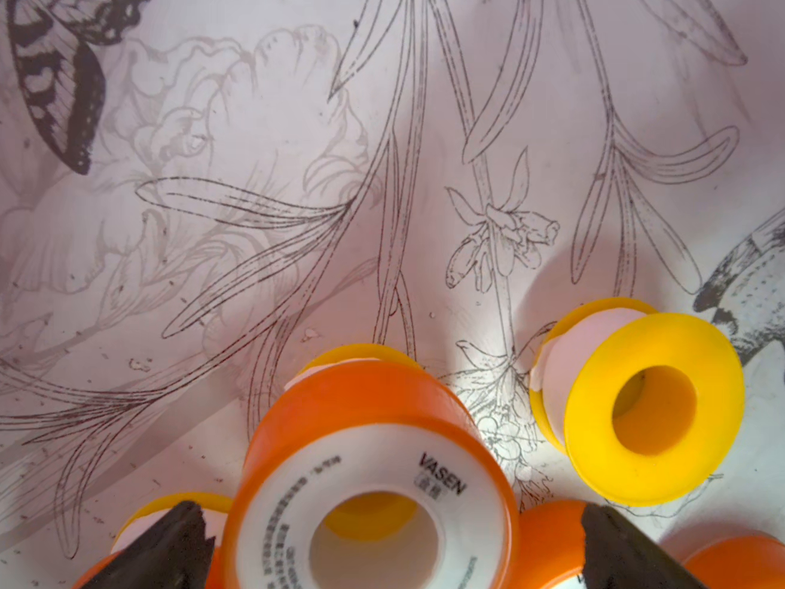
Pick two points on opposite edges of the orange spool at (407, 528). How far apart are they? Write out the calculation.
Real size ≈ 6.7 cm
Edges: (242, 478), (517, 562)
Size in the image = √((517 − 242)² + (562 − 478)²) = 288 px
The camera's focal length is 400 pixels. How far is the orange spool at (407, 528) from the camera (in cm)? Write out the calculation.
Depth = focal length × real size ÷ size in the image = 400 × 6.7 ÷ 288 = 9.3 cm
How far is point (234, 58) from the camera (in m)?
0.113
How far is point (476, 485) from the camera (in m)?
0.091
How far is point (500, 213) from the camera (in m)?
0.130
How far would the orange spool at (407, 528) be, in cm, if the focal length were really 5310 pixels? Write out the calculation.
Depth = focal length × real size ÷ size in the image = 5310 × 6.7 ÷ 288 = 123.5 cm
